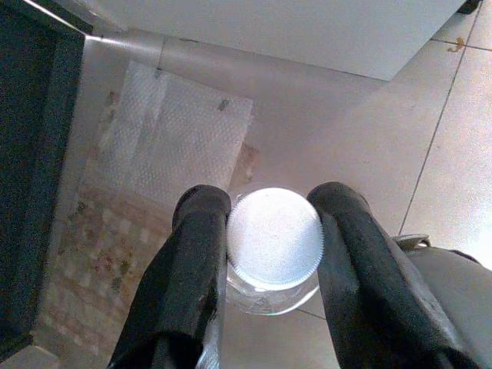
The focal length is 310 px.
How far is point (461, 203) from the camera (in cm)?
59.6
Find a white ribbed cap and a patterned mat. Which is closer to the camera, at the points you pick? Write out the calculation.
White ribbed cap: pixel (274, 235), depth ~ 8.5 cm
Patterned mat: pixel (92, 269), depth ~ 78.6 cm
Depths: 8.5 < 78.6
Answer: white ribbed cap
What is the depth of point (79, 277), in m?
0.791
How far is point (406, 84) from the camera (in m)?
0.607
